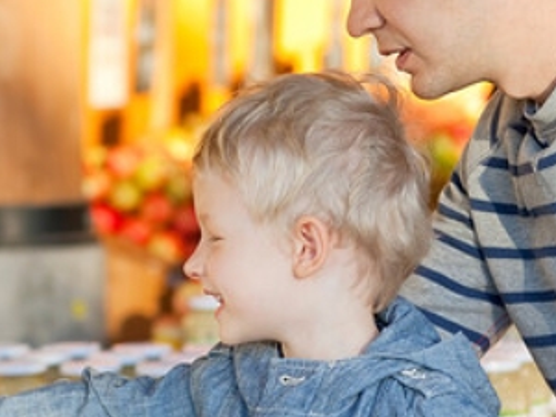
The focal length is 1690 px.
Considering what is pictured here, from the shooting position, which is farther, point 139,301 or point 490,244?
point 139,301

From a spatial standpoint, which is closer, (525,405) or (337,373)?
(337,373)

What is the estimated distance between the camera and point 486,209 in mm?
2273

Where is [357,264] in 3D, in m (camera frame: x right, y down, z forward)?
(0.09, 0.06, 1.83)

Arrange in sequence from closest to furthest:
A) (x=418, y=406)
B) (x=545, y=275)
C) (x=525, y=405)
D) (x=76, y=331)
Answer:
(x=418, y=406) < (x=545, y=275) < (x=525, y=405) < (x=76, y=331)

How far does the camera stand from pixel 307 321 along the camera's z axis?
183cm

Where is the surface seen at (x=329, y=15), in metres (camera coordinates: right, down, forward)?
(0.31, -1.16, 10.28)

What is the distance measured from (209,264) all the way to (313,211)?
13 cm

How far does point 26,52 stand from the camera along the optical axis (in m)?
5.88

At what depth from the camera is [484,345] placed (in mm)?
2344

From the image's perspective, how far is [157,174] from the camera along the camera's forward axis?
347 inches

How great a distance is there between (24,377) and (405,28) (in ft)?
5.48

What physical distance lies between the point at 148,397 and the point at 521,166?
21.7 inches

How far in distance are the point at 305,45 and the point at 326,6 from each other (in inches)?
11.0

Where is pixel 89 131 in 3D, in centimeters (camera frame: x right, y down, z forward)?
(-126, -51, 1131)

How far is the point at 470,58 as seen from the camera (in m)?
2.03

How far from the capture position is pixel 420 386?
1.76 metres

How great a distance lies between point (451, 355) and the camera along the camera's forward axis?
1.82m

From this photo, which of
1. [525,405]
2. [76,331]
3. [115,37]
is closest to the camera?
[525,405]

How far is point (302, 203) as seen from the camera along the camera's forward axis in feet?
5.84

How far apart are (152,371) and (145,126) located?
7.75 meters

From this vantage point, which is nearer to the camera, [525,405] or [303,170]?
[303,170]

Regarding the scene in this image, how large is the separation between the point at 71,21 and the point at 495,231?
13.1 ft
